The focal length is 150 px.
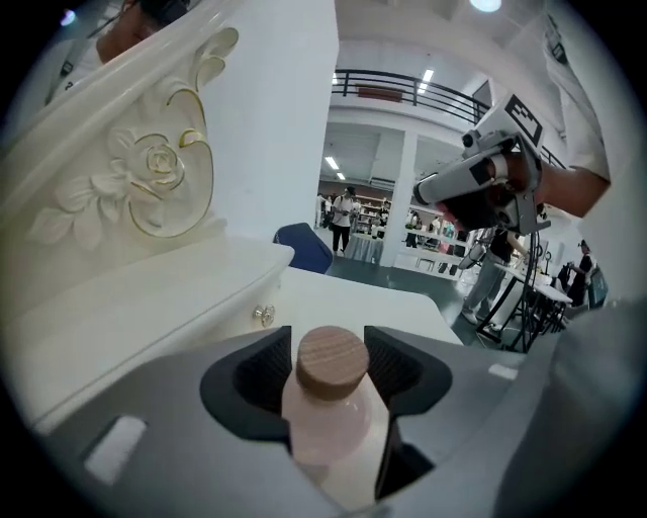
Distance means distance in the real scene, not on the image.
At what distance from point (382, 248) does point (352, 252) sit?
554 millimetres

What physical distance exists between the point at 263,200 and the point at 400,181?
8.104 feet

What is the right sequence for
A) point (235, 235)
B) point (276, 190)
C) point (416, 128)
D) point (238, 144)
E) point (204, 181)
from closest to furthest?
point (204, 181), point (238, 144), point (235, 235), point (276, 190), point (416, 128)

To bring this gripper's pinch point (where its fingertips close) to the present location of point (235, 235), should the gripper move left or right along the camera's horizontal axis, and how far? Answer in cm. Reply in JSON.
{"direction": "left", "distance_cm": 19.4}

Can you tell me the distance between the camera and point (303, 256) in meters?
0.571

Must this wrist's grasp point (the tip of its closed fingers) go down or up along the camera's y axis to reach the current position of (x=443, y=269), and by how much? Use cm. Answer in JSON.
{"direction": "down", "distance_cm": 19.8}

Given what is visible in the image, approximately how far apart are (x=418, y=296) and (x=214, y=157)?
469 millimetres

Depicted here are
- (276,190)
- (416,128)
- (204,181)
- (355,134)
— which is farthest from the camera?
(355,134)

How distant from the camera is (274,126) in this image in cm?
29.5

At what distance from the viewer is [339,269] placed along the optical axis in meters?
2.352

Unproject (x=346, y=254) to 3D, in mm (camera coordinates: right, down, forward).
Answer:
(392, -51, 2848)

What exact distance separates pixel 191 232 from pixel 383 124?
2.911m

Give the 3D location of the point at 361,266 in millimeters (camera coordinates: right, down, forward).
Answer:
(617, 162, 2570)

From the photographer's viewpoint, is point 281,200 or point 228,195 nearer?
point 228,195

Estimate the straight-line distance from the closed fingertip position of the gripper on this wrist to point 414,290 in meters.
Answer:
2.327

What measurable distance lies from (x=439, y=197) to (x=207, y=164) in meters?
0.281

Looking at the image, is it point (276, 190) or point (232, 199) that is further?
point (276, 190)

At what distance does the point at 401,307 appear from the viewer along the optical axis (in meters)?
0.263

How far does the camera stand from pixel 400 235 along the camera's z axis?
7.938 ft

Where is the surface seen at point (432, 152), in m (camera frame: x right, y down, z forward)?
(2.128, -2.096, 2.319)

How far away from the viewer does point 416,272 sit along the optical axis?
8.647ft

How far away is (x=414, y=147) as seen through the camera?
1.909 meters

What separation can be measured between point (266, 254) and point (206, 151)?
0.530ft

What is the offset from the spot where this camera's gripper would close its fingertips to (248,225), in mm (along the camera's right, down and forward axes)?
(-182, -126, 210)

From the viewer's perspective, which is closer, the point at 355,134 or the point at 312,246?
the point at 312,246

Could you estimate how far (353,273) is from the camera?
2.286 meters

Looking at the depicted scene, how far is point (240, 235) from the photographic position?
302mm
